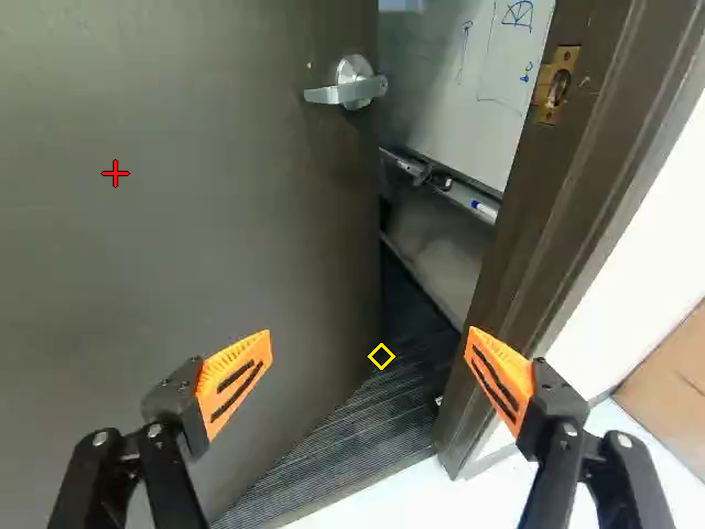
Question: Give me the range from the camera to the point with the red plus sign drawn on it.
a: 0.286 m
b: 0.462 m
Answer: a

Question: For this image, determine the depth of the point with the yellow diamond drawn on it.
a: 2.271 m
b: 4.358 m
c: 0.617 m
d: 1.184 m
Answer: d

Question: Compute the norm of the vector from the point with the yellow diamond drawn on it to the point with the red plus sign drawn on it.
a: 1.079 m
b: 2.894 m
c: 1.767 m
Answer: a

